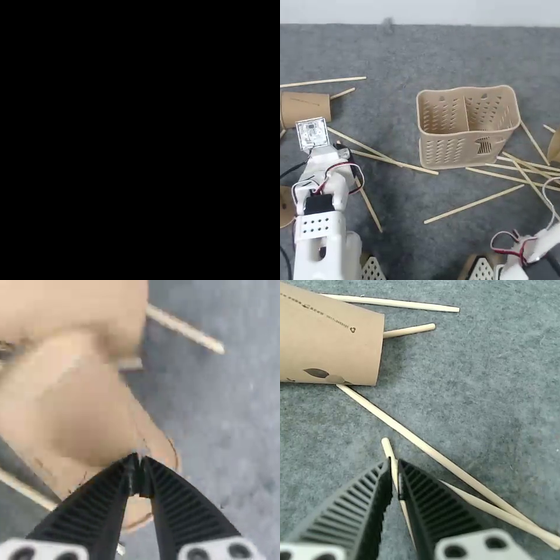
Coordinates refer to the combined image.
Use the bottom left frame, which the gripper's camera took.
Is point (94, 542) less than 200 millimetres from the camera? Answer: Yes
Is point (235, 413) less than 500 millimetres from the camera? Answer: Yes
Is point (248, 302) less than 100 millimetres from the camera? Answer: No
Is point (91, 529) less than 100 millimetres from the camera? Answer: Yes
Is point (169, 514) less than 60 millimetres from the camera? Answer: No
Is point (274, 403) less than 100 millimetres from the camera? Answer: No
